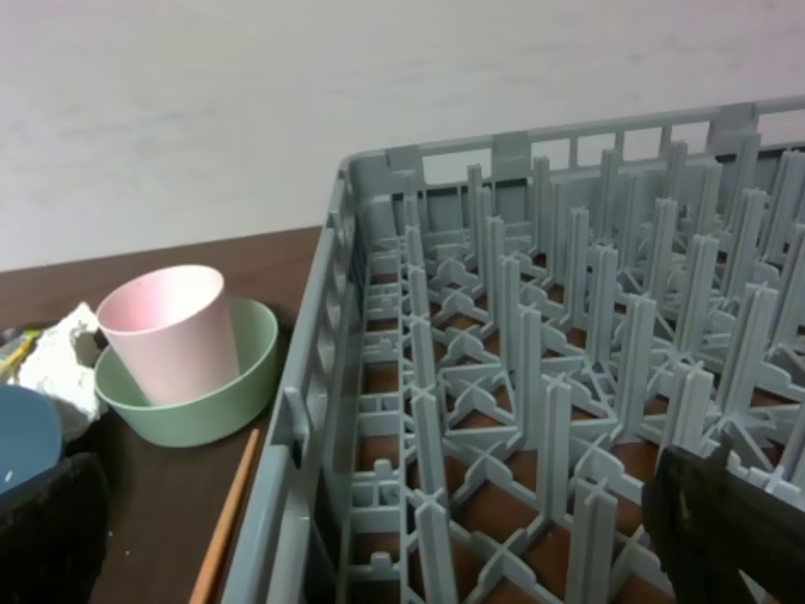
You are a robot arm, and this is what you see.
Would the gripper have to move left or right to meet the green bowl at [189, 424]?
left
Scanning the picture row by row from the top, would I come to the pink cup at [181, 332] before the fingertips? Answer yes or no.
yes
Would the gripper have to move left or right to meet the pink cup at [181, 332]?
left
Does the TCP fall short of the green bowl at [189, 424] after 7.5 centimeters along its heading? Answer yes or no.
yes
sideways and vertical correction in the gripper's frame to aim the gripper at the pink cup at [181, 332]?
left by 10 centimeters, down by 7 centimeters
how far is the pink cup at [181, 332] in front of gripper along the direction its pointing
approximately 19 centimeters
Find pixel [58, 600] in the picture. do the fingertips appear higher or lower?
higher
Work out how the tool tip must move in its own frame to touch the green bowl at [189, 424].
left by 10 centimeters, down by 13 centimeters, forward by 19 centimeters
